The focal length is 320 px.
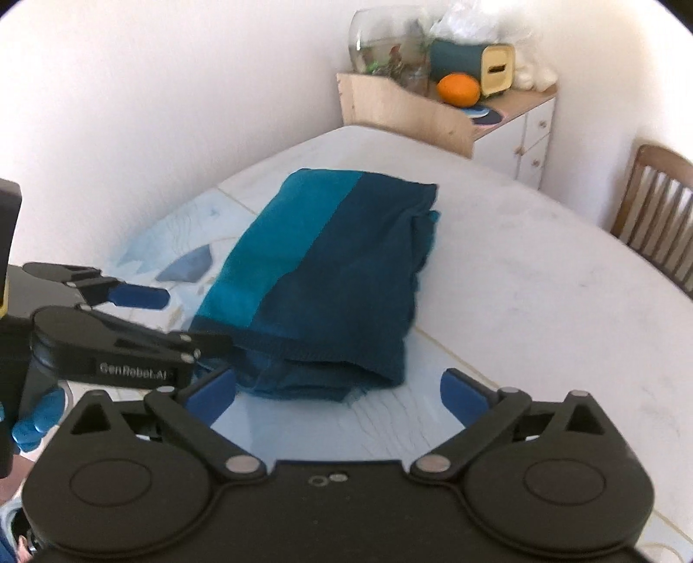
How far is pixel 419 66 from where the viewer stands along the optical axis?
521mm

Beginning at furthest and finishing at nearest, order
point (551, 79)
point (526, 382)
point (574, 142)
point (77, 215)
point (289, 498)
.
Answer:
point (574, 142), point (551, 79), point (77, 215), point (526, 382), point (289, 498)

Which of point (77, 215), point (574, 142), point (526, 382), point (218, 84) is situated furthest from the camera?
point (574, 142)

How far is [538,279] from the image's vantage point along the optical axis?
299 millimetres

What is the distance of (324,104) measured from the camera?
2.000ft

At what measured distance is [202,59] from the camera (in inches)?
15.81

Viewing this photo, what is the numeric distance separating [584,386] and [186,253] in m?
0.483

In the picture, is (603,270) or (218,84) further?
(218,84)

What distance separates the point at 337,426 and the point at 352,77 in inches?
24.53

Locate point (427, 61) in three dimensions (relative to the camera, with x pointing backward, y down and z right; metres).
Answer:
(-0.533, -0.501, 0.173)

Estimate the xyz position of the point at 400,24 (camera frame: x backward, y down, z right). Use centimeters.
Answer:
(-50.6, -59.4, 11.9)

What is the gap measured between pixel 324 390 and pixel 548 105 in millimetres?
848

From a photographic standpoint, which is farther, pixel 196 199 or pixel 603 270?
pixel 196 199

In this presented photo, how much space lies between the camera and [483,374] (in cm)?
25.0

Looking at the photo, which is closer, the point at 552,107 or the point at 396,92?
the point at 396,92

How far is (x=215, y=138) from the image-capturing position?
514 millimetres

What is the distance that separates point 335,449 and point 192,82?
0.582m

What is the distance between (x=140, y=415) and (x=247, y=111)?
61.1 cm

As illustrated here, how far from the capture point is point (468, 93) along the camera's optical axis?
483 mm

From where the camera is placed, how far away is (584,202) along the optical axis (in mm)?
868

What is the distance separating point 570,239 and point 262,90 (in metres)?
0.578

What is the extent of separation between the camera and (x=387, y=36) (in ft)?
1.691

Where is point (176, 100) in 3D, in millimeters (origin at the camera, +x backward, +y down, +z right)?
(-418, -338, -288)
